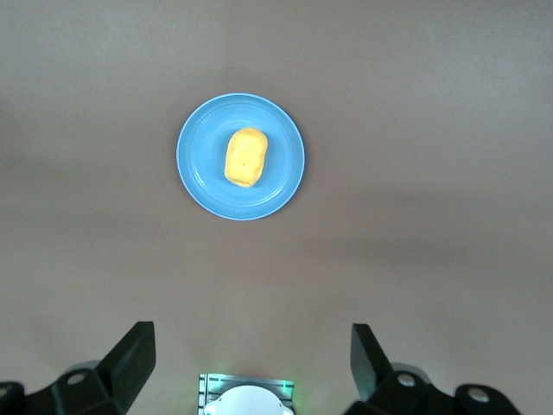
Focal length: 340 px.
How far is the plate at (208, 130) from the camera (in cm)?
53.4
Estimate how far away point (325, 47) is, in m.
0.492
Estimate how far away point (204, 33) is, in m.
0.487
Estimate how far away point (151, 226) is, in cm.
58.1
